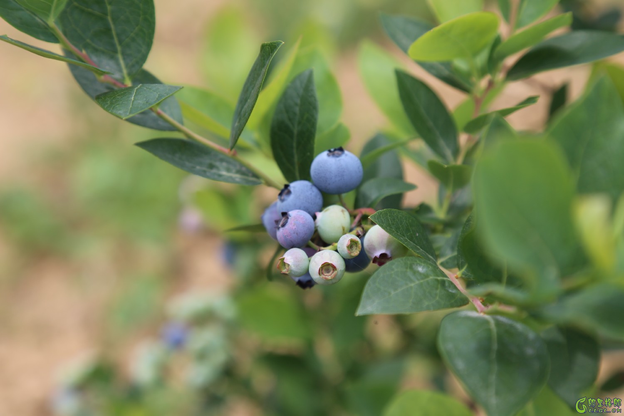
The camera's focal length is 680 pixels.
Q1. Do you know how wide the cluster of blueberries @ column 325, row 224 is (centimeters)?
A1. ~3.5 cm

Q2. What's the real length of the oval green leaf @ column 199, row 161, longest dimension (centimeters)?
A2. ~3.9 cm

Q3. Could you tell me the width of the unripe green berry @ column 333, row 223 (centimeters)?
A3. ~1.0 cm

Q4. Would you mind estimating how wide the blueberry @ column 336, row 171 is (centimeters)?
A4. ~1.5 cm

Q5. How far is the unripe green berry @ column 333, row 223 from where the picture was taken (centimeters)?
A5. ~18.4 cm

Q6. What's the range from the camera to the blueberry @ column 336, row 171 (centimeters)?
A6. ~18.7 cm

